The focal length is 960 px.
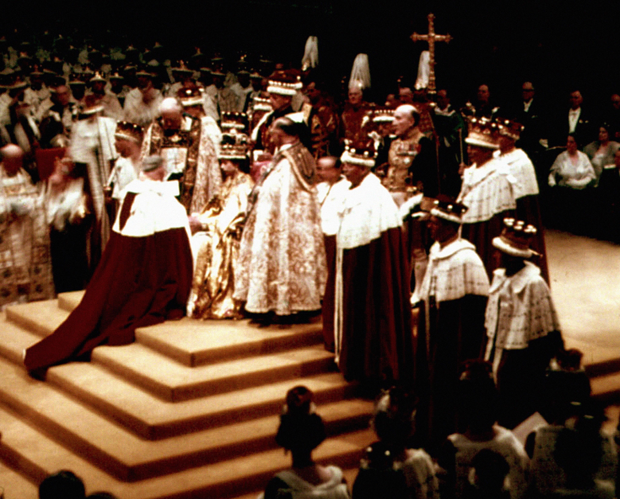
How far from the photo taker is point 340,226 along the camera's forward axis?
752 centimetres

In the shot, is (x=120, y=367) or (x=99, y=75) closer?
(x=120, y=367)

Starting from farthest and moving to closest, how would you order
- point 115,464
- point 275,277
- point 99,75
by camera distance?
1. point 99,75
2. point 275,277
3. point 115,464

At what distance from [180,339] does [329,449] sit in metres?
1.68

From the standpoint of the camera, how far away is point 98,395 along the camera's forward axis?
756cm

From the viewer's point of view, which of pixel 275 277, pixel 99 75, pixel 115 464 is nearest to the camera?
pixel 115 464

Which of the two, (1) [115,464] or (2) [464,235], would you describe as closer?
(1) [115,464]

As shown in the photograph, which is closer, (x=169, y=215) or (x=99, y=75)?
(x=169, y=215)

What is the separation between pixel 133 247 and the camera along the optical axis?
8516 millimetres

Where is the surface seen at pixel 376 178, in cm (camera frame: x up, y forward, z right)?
(56, 759, 52)

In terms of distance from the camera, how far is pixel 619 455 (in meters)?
4.61

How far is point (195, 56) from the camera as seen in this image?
1628 centimetres

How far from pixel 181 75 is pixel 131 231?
606cm

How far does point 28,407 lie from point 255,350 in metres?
1.93

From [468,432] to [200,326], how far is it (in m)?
4.09

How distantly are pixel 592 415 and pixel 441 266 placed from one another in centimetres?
239

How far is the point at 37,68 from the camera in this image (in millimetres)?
14945

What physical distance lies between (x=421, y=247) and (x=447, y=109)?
13.4ft

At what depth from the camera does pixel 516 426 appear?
21.6 feet

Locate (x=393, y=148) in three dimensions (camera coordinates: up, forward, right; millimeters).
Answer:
(964, 9086, 795)

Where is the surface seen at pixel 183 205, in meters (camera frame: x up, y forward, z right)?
(0.43, 9.44, -1.25)

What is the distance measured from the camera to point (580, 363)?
5371 mm

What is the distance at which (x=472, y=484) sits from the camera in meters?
3.97
